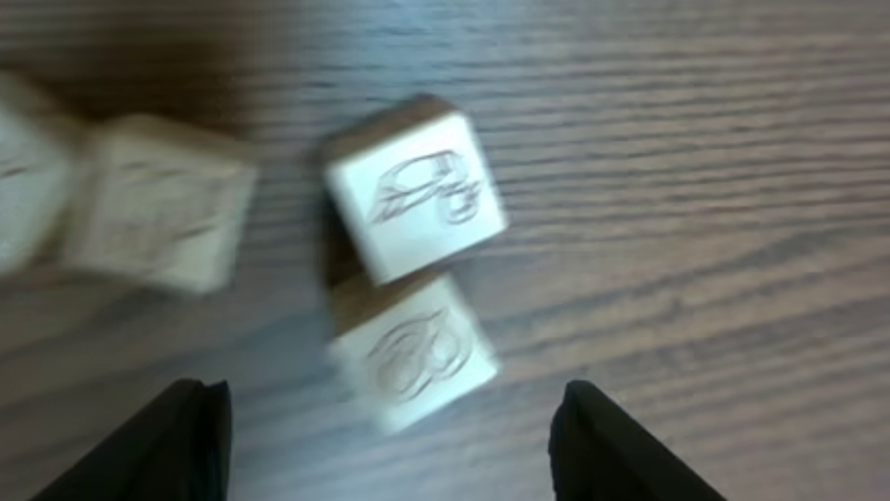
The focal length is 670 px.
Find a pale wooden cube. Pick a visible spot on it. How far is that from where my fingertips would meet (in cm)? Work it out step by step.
Where the fingertips would meet: at (361, 419), depth ≈ 9.5 cm
Pale wooden cube: at (172, 174), depth ≈ 13.7 cm
Ahead = object depth - fingertip depth = 13.7 - 9.5 = 4.2 cm
Right of the fingertips ≈ -3.9 cm
Down from the fingertips ≈ -3.6 cm
Straight-line distance = sqrt(ahead^2 + right^2 + down^2) = sqrt(4.2^2 + (-3.9)^2 + (-3.6)^2) = 6.8 cm
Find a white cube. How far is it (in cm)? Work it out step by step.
Pixel: (410, 348)
Edges: (343, 374), (464, 305)
Apparent size = sqrt((464 - 343)^2 + (374 - 305)^2) = 139 px
Real size ≈ 3.1 cm
Distance = focal length * real size / apparent size = 670 * 3.1 / 139 = 14.9 cm
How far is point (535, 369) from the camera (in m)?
0.19
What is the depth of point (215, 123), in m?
0.17
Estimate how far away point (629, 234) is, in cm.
18.3
